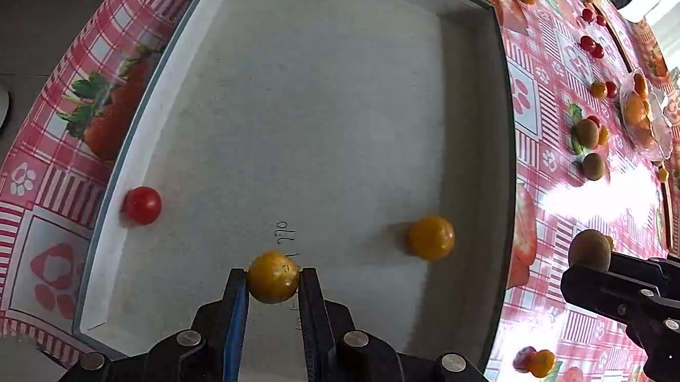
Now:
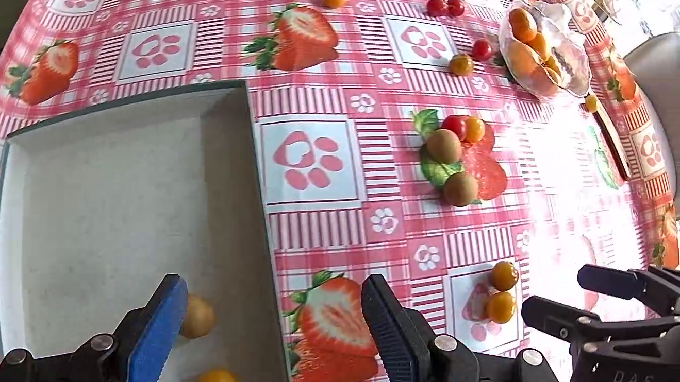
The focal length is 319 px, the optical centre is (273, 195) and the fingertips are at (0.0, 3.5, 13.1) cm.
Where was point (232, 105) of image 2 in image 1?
[468, 22]
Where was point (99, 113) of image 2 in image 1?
out of view
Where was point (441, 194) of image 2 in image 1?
[580, 165]
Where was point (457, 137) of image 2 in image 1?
[597, 131]
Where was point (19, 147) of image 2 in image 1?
out of view
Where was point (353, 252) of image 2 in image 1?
[531, 171]
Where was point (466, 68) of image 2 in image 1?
[601, 94]
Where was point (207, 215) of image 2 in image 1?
[443, 87]
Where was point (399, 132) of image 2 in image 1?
[561, 107]
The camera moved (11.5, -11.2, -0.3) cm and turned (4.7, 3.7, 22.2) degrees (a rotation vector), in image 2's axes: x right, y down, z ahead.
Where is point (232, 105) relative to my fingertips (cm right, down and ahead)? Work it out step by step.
Match in image 1: (468, 22)
Lens distortion: too large to triangulate
Estimated depth ≈ 22.3 cm
Right of the camera ≈ -3.0 cm
Down from the camera ≈ -6.5 cm
Offset = (right, down, depth) - fingertips = (-3.0, -6.5, 22.3) - (0.0, 3.5, 13.1) = (-3.0, -10.0, 9.2) cm
Is that point where the fingertips would close? no
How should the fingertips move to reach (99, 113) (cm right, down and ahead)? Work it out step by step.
Match in image 1: out of view, so can't triangulate
Estimated depth ≈ 20.3 cm
Right of the camera ≈ -12.8 cm
Down from the camera ≈ -6.1 cm
Offset = (right, down, depth) - fingertips = (-12.8, -6.1, 20.3) - (0.0, 3.5, 13.1) = (-12.8, -9.6, 7.2) cm
Is that point where the fingertips would close? no
